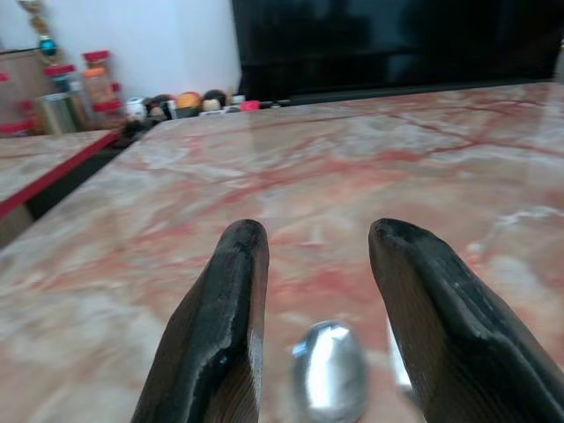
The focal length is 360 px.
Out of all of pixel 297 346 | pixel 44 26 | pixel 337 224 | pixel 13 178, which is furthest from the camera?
pixel 44 26

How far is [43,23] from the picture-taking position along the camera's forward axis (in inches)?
50.66

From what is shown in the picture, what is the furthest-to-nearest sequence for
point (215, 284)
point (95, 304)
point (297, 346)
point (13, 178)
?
point (13, 178) > point (95, 304) > point (297, 346) > point (215, 284)

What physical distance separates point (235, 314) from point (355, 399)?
0.470 ft

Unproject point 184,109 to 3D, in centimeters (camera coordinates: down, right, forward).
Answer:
(-36.7, -34.9, 129.8)

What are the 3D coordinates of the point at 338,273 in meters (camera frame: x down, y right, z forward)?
(0.048, 0.044, 0.273)

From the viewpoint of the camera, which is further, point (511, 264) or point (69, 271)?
point (69, 271)

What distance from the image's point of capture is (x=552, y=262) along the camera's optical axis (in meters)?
0.257

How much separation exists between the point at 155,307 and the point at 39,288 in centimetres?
11.8

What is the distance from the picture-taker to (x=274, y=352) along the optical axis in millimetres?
216

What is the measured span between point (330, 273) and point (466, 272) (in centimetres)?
20.9

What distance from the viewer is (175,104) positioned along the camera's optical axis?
132.5 centimetres

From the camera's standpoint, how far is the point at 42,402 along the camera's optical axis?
0.681 ft

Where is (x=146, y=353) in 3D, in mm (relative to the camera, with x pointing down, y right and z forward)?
(92, -86, 229)

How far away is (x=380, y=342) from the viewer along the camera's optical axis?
0.213m

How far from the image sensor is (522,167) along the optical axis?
0.394 metres

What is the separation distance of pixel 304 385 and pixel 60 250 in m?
0.293

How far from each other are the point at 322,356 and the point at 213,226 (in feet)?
0.663

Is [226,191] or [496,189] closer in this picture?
[496,189]

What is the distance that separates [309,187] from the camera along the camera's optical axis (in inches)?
16.09

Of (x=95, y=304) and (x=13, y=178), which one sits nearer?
(x=95, y=304)

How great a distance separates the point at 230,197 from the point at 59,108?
3.379ft

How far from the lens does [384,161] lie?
44.9cm
